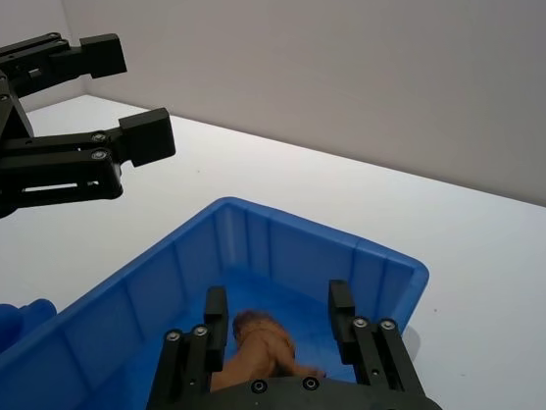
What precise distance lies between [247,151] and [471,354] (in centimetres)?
37.7

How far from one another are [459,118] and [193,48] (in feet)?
1.285

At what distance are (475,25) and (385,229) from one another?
0.740ft

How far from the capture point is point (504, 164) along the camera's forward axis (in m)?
0.441

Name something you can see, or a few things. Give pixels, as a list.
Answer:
- shaggy reddish-brown toy animal doll (254, 350)

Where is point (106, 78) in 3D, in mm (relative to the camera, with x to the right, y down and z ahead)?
(-322, -244, 733)

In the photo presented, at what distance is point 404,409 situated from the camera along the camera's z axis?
102 millimetres

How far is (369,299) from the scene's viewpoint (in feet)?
0.960

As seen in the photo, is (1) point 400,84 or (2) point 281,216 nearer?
(2) point 281,216

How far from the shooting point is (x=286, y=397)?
10.7 centimetres

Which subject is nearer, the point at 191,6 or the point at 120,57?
the point at 120,57

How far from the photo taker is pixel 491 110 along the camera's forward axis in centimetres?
42.0

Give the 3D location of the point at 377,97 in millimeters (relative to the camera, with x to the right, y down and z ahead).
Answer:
(130, -133, 478)

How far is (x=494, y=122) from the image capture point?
42.5 centimetres

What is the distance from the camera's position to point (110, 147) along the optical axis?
0.457ft

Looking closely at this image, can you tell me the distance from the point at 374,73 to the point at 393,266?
28.8 centimetres

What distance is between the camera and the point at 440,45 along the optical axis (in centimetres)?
41.4

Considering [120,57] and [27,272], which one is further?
[27,272]
